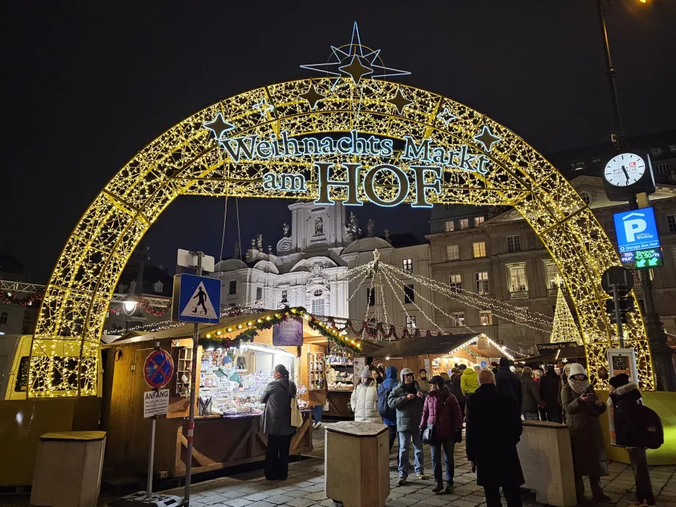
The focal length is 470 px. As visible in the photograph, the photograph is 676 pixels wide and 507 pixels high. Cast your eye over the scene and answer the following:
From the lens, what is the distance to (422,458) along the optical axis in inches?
312

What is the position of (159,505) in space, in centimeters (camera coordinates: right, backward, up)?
(-222, -587, -314)

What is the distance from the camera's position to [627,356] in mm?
9156

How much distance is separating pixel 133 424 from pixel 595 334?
32.3ft

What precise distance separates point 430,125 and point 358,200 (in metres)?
2.45

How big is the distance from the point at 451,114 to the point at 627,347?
639 centimetres

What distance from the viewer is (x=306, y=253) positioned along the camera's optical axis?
45.9 meters

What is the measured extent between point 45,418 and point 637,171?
12.6 m

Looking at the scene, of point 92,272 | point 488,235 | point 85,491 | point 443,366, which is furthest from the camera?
point 488,235

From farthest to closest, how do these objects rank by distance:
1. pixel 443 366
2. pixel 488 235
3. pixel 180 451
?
pixel 488 235
pixel 443 366
pixel 180 451

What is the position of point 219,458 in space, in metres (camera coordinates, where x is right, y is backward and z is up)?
(-2.13, -8.44, -3.68)

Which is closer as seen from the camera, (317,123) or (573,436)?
(573,436)

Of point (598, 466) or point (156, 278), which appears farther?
point (156, 278)

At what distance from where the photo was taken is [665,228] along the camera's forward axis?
1246 inches

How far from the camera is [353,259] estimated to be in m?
42.8

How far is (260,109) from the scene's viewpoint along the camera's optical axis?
1058 centimetres

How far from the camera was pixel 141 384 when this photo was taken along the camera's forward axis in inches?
351

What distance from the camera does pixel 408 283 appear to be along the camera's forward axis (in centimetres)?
4016

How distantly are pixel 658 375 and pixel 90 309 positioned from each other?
11888mm

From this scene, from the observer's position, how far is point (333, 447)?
632 cm

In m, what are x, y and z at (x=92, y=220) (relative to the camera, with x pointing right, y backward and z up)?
(-4.98, -9.58, 0.68)

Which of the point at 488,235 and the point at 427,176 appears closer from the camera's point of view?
the point at 427,176

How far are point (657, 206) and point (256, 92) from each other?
105ft
